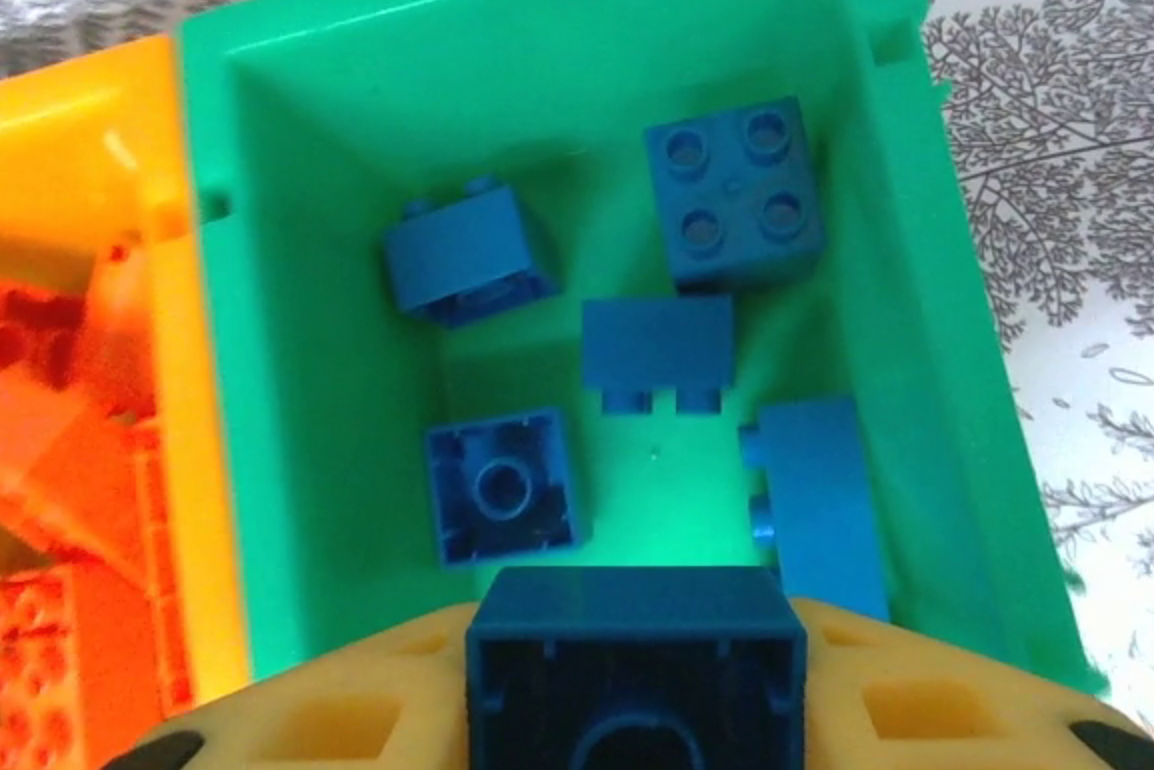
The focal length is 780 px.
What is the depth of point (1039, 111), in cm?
18.6
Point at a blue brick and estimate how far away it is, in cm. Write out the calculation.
Pixel: (637, 679)
Edges: (467, 693), (805, 693)
Apparent size = 805 - 467 = 338 px
True size ≈ 3.0 cm
Depth = focal length * true size / apparent size = 780 * 3.0 / 338 = 6.9 cm
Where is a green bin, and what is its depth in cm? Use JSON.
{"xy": [577, 39], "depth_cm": 14.3}
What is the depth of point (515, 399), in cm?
19.6
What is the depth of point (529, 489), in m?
0.172
